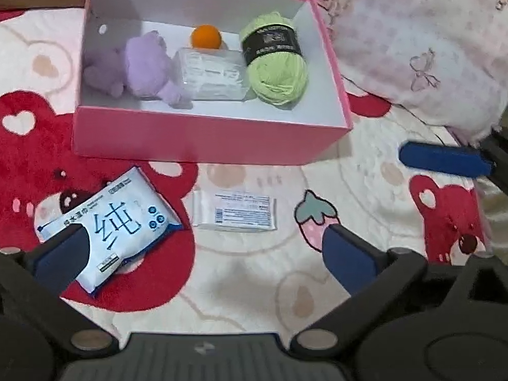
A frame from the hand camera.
1. Horizontally, relative to the small white packet @ (222, 210), is the blue-and-white wipes pack @ (127, 217) left or right in the picture?
left
2. Please say whether the blue-and-white wipes pack @ (127, 217) appears left or right of the orange ball @ (204, 35) in the photo.
left
3. Moving the purple plush toy @ (139, 66) horizontally to reach the small white packet @ (222, 210): right or left?
right
4. If the robot picked up the orange ball @ (204, 35) and carried it over to the small white packet @ (222, 210), would it move up or down in the image?
down
5. is the purple plush toy @ (139, 66) down or up from the small white packet @ (222, 210) in the photo? one word answer
up
